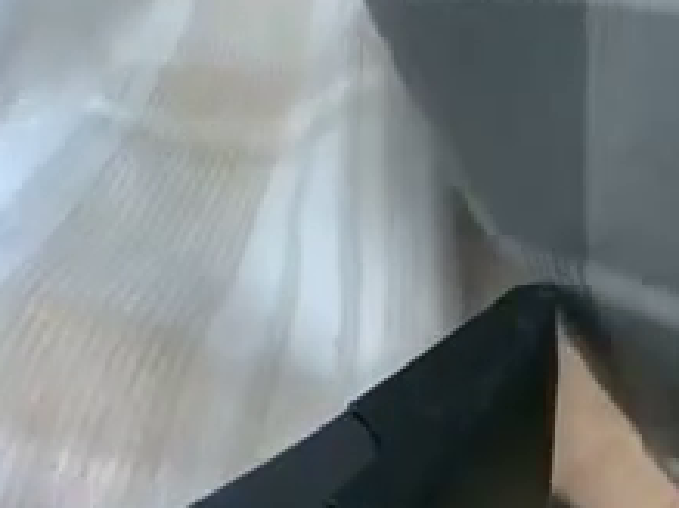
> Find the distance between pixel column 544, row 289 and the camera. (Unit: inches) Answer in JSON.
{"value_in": 4.0}
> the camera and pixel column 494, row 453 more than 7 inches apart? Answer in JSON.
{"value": false}
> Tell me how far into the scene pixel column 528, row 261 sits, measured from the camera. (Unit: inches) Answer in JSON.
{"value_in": 4.3}
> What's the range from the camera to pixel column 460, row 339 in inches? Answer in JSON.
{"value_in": 3.5}
